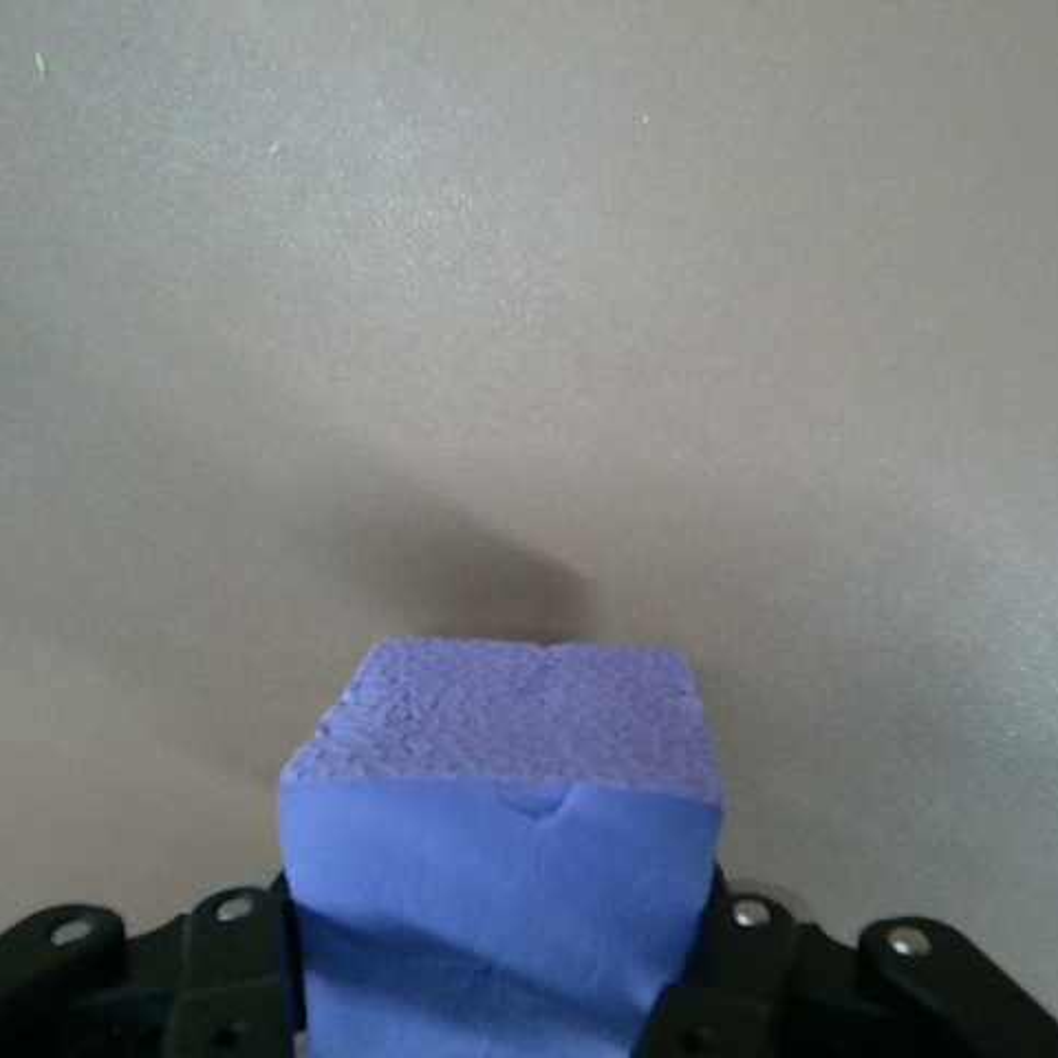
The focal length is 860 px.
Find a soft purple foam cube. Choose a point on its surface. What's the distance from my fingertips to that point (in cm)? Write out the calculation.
Where the fingertips would meet: pixel (515, 861), depth ≈ 16.4 cm
Soft purple foam cube: pixel (501, 810), depth ≈ 11.4 cm
Ahead = object depth − fingertip depth = 11.4 − 16.4 = -5.0 cm
Right of the fingertips ≈ 0.1 cm
Down from the fingertips ≈ -2.6 cm
Straight-line distance = √(ahead² + right² + down²) = √((-5.0)² + 0.1² + (-2.6)²) = 5.6 cm
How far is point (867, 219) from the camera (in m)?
0.181
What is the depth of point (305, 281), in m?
0.183
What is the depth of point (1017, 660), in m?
0.196
